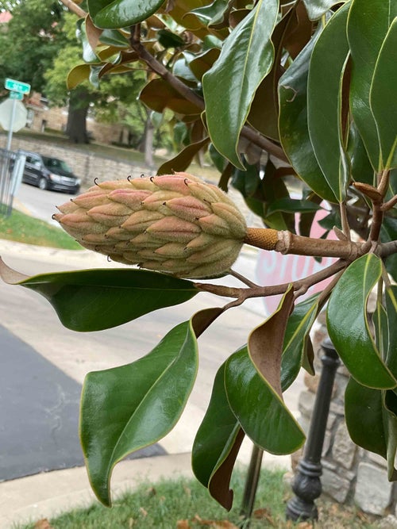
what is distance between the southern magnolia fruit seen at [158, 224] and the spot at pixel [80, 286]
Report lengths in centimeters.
About 10.0 cm
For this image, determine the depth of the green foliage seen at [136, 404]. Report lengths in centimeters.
About 54.6 cm
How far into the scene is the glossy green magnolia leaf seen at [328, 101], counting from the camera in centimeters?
About 60.4 cm
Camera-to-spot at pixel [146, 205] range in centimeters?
About 52.4 cm
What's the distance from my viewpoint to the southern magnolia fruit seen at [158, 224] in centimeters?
About 52.4 cm
